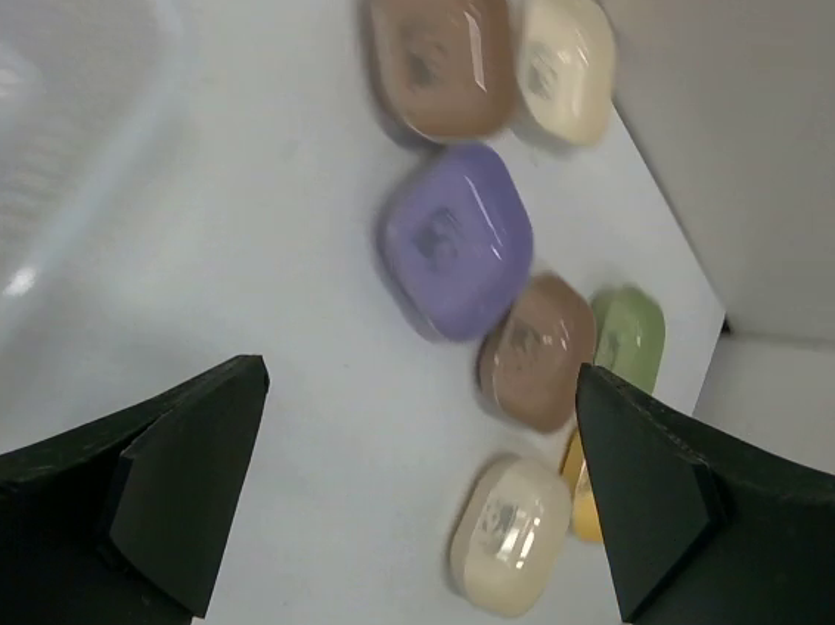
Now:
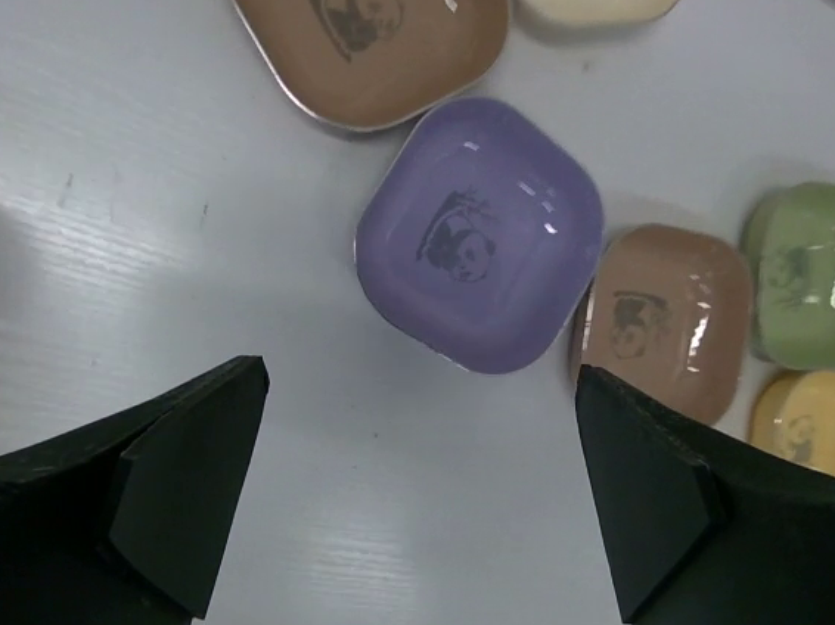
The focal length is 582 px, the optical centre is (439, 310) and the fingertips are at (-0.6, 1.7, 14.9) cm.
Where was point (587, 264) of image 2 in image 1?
[513, 286]
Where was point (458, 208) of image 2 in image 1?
[443, 218]
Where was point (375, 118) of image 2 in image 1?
[422, 127]
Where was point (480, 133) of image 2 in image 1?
[474, 174]
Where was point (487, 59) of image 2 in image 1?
[496, 127]
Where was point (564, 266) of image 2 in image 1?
[499, 283]
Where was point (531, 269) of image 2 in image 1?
[477, 277]
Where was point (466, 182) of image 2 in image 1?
[454, 203]
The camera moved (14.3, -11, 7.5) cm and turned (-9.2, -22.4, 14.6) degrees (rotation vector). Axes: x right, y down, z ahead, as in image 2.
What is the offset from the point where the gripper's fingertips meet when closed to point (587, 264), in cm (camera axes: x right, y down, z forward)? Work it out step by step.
Same point in image 1: (513, 286)
Lens distortion: small
Corrected for the turn = (513, 286) rotated by (9.2, 22.4, -14.6) degrees = (749, 127)
Parallax in x = 749 - 587 = 162 px
Pixels from centre = 749 - 439 = 310 px
Depth = (focal length * move right - pixels from centre * move ahead) / parallax = (582 * 14.3 - 310 * 7.5) / 162 = (8322.6 - 2325) / 162 = 5997.6 / 162 = 37.0 cm
Right of the camera = (x - centre x) * depth / focal length = (587 - 439) * 37.0 / 582 = 9.4 cm
Down from the camera = (y - centre y) * depth / focal length = (264 - 310) * 37.0 / 582 = -2.9 cm
Offset = (right, down, depth) - fingertips = (9.4, -2.9, 37.0) - (-0.6, 1.7, 14.9) = (10.0, -4.6, 22.1) cm
Between the fingers? no
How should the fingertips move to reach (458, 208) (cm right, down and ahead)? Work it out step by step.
Same point in image 1: (443, 218)
Lens distortion: small
Corrected for the turn = (443, 218) rotated by (9.2, 22.4, -14.6) degrees = (646, 78)
Parallax in x = 646 - 458 = 188 px
Pixels from centre = 646 - 439 = 207 px
Depth = (focal length * move right - pixels from centre * move ahead) / parallax = (582 * 14.3 - 207 * 7.5) / 188 = (8322.6 - 1552.5) / 188 = 6770.1 / 188 = 36.0 cm
Right of the camera = (x - centre x) * depth / focal length = (458 - 439) * 36.0 / 582 = 1.2 cm
Down from the camera = (y - centre y) * depth / focal length = (208 - 310) * 36.0 / 582 = -6.3 cm
Offset = (right, down, depth) - fingertips = (1.2, -6.3, 36.0) - (-0.6, 1.7, 14.9) = (1.8, -8.0, 21.1) cm
Between the fingers? no
